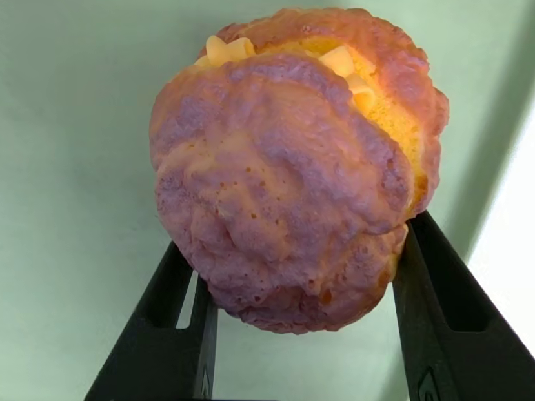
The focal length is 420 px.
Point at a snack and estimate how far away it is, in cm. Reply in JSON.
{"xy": [297, 123], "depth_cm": 8.2}
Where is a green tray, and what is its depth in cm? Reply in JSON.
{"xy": [10, 73], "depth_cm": 13.7}
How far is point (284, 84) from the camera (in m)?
0.085
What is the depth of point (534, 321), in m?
0.186
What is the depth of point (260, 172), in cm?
8.5
